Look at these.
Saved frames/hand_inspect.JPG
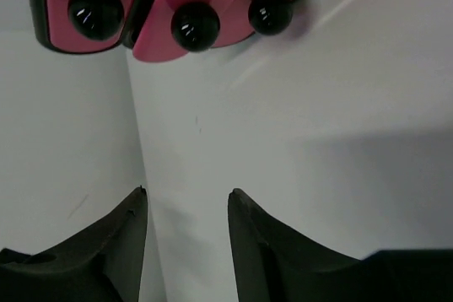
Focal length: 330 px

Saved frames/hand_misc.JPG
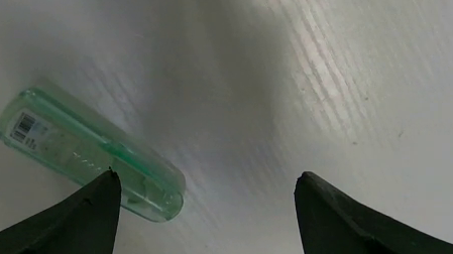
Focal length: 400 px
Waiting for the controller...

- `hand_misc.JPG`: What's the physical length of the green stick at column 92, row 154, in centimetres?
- 8.3 cm.
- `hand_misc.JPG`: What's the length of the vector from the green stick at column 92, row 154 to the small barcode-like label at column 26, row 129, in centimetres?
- 2.8 cm.
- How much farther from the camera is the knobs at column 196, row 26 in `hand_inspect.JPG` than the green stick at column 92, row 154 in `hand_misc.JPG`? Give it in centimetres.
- 3.2 cm.
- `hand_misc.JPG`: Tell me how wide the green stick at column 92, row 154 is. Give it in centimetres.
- 3.0 cm.
